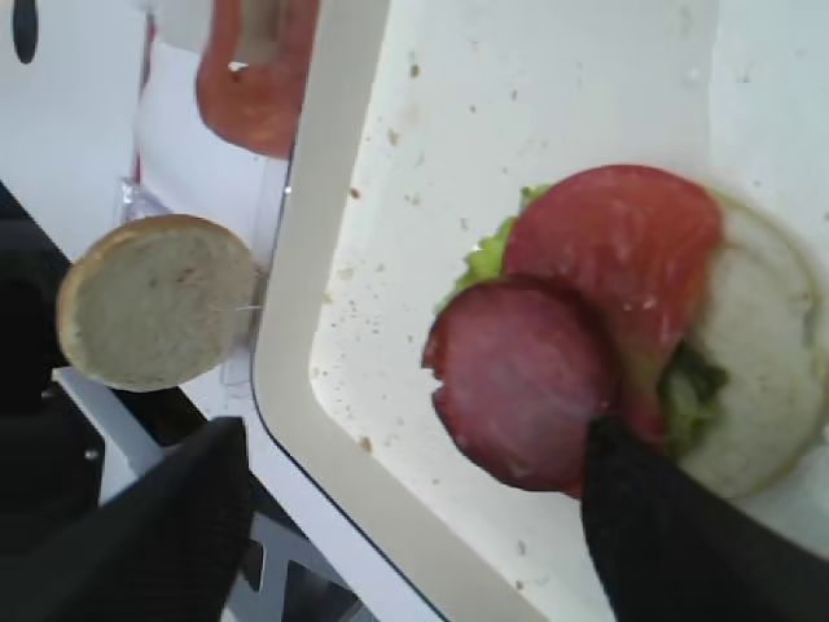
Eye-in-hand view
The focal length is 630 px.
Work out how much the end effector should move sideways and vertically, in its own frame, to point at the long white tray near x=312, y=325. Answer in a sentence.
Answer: Move the gripper 0.045 m left and 0.041 m down.
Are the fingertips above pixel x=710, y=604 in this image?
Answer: Yes.
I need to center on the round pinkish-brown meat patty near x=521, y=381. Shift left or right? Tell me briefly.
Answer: Right for the round pinkish-brown meat patty near x=521, y=381.
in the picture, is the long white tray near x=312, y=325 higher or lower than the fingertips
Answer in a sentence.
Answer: The long white tray near x=312, y=325 is higher in the picture.
